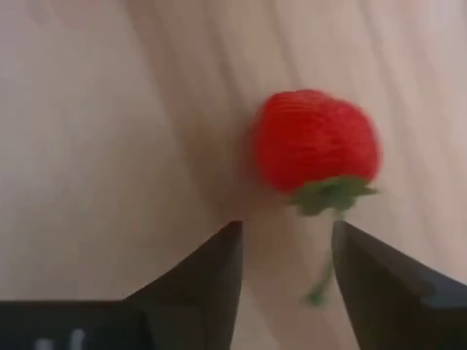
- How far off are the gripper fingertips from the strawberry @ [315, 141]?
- 3.3 cm
